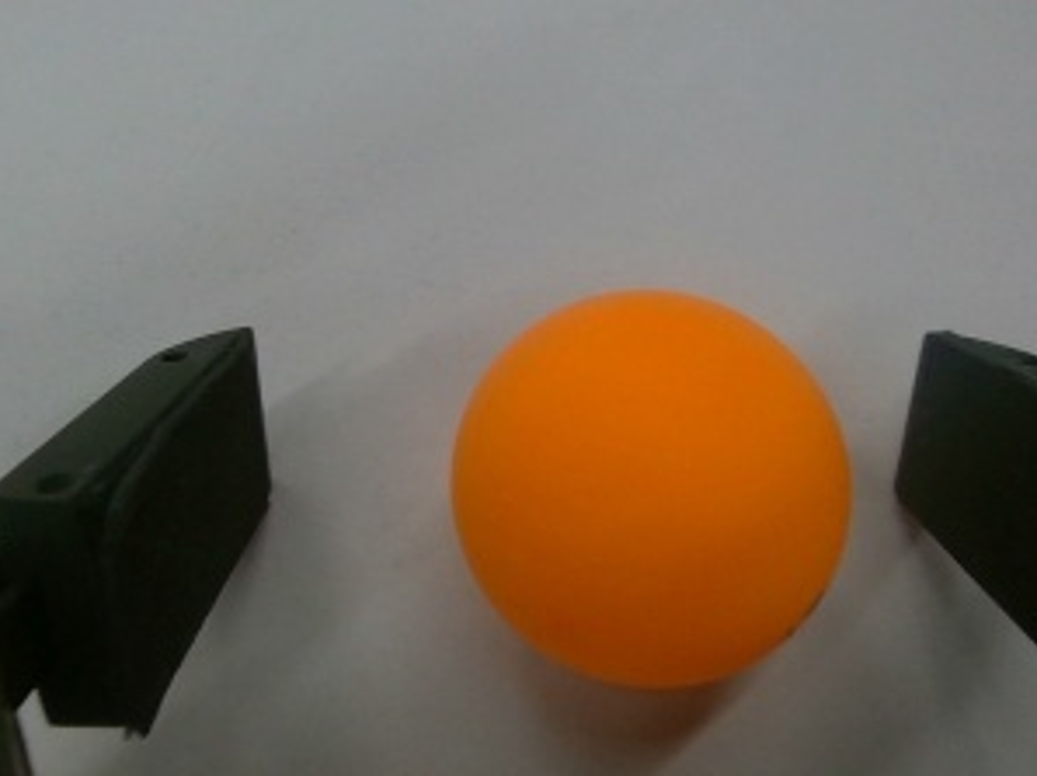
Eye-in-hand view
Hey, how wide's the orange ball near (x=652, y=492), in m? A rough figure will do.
Something like 0.04 m.
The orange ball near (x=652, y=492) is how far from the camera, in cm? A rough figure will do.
I'd say 7 cm.
